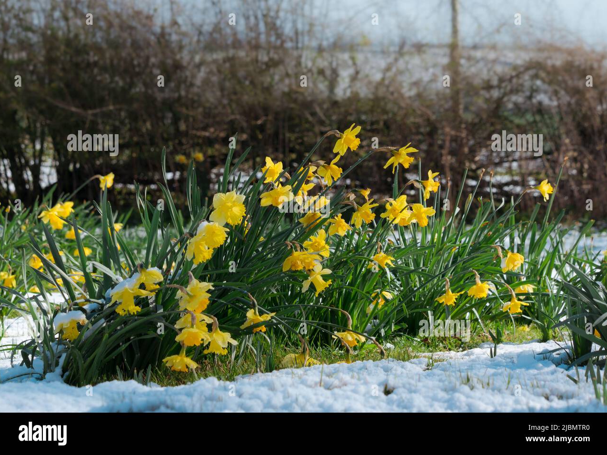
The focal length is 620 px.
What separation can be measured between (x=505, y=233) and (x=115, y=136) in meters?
5.76

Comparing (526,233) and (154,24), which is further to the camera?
(154,24)

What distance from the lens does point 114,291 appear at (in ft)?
6.74

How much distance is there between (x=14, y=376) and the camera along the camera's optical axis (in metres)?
2.34

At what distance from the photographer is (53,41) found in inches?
317

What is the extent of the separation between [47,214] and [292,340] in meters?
1.77

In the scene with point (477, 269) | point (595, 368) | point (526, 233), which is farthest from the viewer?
point (526, 233)

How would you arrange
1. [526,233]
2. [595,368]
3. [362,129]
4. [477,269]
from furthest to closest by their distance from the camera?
[362,129] > [526,233] > [477,269] > [595,368]

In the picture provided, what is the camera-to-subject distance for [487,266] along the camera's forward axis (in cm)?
307

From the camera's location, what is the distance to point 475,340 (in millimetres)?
2985

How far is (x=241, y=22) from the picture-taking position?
814 cm

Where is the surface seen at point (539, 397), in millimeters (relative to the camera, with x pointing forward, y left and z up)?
(2017, -767, -551)

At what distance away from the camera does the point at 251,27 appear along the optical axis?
26.6 ft

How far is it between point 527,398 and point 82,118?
282 inches

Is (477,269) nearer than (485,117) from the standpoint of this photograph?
Yes

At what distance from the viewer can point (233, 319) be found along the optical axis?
8.30ft

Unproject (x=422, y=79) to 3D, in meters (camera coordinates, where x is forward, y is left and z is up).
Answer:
(8.03, -1.54, 1.92)

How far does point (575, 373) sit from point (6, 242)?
11.6 ft

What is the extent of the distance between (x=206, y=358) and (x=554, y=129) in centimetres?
688

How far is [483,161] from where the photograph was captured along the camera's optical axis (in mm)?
8052

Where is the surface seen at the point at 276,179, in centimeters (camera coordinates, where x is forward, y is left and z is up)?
(254, 11, 20)

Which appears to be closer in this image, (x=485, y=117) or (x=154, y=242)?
(x=154, y=242)

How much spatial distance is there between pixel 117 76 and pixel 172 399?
6901 millimetres
